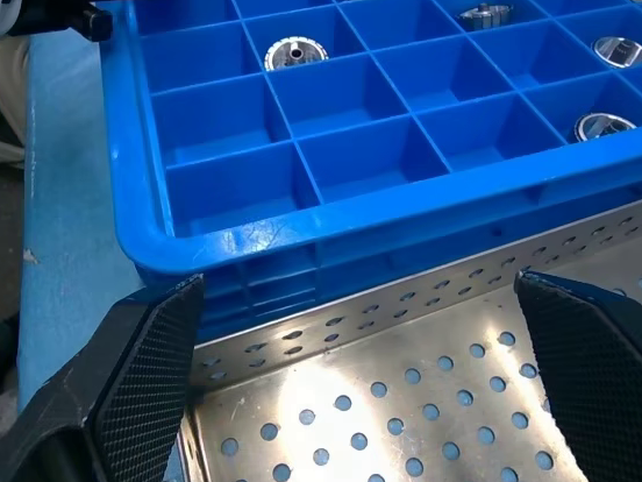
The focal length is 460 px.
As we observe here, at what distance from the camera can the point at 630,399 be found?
0.07 metres

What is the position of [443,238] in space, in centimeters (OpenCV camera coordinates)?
(4.9, -0.1, 18.5)

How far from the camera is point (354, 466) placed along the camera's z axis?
177 millimetres

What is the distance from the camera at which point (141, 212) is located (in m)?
0.15

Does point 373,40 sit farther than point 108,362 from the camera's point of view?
Yes

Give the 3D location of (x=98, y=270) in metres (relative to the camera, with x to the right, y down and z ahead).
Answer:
(-0.107, 0.014, 0.216)

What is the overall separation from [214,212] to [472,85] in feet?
0.53

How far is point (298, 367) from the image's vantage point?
19.5 centimetres

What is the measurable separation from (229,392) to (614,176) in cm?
18.4

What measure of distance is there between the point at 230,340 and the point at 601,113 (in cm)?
22.6

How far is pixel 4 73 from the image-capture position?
2.664 feet

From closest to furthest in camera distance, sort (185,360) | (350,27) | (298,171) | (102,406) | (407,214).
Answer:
1. (102,406)
2. (185,360)
3. (407,214)
4. (298,171)
5. (350,27)

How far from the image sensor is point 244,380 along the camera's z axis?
189 millimetres

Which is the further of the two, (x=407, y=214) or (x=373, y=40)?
(x=373, y=40)

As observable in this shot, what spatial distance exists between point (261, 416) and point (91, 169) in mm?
167

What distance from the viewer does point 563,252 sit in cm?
20.8

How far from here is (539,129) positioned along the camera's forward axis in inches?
8.82

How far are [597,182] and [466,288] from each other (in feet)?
0.23

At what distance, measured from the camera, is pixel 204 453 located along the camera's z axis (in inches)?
6.89

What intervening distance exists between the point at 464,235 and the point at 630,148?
70mm

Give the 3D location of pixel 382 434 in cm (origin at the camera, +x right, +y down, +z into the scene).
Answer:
(2.4, 7.7, 18.4)

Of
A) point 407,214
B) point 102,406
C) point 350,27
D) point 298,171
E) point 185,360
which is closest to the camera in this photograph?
point 102,406

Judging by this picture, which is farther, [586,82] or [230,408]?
[586,82]
